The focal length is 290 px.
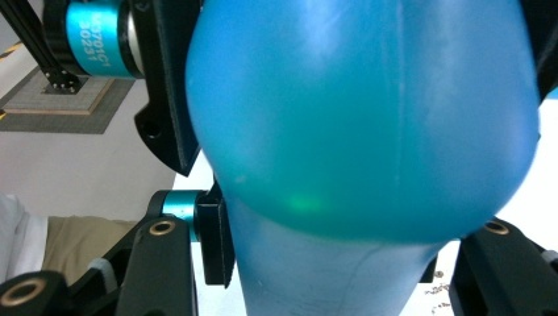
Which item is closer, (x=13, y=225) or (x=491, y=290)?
(x=491, y=290)

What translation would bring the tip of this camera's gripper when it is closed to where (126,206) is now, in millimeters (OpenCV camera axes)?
(-491, 147, 794)

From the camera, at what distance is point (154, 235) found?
0.211 ft

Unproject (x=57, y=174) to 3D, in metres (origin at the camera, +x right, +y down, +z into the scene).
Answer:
(-0.761, 0.058, 0.976)

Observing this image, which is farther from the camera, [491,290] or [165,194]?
[165,194]

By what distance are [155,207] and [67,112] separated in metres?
1.399

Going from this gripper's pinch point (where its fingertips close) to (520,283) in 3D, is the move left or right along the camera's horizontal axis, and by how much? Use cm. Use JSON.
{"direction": "right", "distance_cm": 3.8}

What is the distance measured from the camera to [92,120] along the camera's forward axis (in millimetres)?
1161

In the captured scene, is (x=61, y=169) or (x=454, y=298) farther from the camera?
(x=61, y=169)

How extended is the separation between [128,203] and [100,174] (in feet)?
0.569

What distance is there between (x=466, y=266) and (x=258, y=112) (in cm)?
6.3

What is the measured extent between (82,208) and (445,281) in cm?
100.4

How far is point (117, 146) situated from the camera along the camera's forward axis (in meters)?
1.069

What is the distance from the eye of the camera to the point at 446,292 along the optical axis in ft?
0.767

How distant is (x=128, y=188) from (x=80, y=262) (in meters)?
0.644

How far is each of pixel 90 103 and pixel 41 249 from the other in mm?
1072

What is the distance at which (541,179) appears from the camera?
31.8 cm

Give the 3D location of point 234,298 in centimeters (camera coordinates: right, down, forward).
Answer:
(-3.5, 11.2, 22.7)

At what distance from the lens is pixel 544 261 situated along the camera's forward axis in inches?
2.38

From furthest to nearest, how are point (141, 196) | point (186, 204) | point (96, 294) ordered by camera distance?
1. point (141, 196)
2. point (186, 204)
3. point (96, 294)

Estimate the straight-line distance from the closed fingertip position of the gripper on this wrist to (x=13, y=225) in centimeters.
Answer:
40.5

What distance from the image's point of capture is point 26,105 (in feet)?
3.922

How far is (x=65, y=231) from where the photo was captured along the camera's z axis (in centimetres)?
37.3

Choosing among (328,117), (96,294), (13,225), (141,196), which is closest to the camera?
(328,117)

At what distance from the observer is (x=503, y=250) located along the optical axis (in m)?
0.063

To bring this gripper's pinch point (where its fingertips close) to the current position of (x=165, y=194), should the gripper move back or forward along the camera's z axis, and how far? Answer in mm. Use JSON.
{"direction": "back", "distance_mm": 25}

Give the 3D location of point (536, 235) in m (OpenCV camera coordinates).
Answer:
(0.248, 0.074, 0.273)
